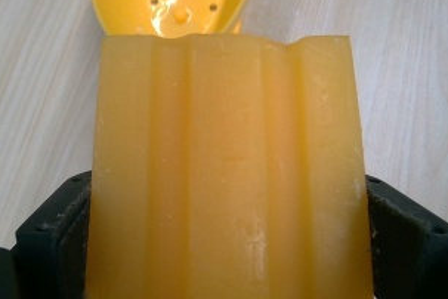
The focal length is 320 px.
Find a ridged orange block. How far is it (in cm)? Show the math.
Pixel: (226, 197)
Edge pixels: (92, 190), (365, 190)
Span in pixels = 365 - 92 = 273 px
Actual span ≈ 6.7 cm
Depth = focal length · actual span / span in pixels = 320 · 6.7 / 273 = 7.9 cm
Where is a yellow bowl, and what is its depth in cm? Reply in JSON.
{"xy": [170, 12], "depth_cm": 18.2}
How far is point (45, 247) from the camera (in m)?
0.065
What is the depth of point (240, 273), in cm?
7.4
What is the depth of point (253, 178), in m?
0.077
